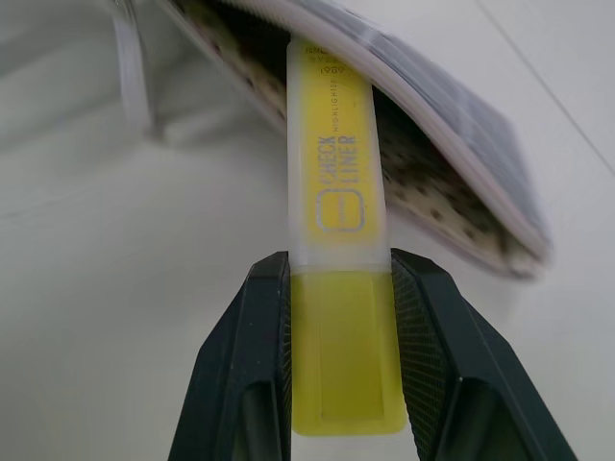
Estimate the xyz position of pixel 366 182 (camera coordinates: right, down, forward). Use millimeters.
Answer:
(16, -12, 95)

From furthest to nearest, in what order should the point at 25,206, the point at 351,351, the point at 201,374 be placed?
the point at 25,206 → the point at 351,351 → the point at 201,374

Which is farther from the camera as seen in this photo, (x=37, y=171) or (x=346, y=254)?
(x=37, y=171)

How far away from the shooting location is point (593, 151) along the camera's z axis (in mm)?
221

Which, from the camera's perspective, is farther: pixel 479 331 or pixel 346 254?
pixel 346 254

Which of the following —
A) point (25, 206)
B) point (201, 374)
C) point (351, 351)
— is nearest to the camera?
point (201, 374)

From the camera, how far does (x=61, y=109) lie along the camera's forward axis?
143mm

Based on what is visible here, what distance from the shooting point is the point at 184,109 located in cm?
15.5

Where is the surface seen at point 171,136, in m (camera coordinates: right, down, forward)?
(-0.052, -0.037, 0.151)

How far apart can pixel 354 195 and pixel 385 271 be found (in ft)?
0.066

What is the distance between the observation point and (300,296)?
0.085 metres

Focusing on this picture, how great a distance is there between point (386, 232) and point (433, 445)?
0.046m

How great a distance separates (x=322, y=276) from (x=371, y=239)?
0.048 feet

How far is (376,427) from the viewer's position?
0.078m

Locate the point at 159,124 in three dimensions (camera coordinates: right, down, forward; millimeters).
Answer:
(-57, -42, 151)

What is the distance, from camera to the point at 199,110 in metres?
0.157

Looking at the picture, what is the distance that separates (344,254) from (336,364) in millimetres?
24

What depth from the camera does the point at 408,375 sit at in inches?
2.93

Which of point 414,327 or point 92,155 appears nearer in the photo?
point 414,327

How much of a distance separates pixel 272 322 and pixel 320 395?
0.080 feet

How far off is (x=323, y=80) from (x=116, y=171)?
0.087 meters

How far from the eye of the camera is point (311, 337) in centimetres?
8.2

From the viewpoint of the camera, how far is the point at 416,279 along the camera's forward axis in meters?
0.074
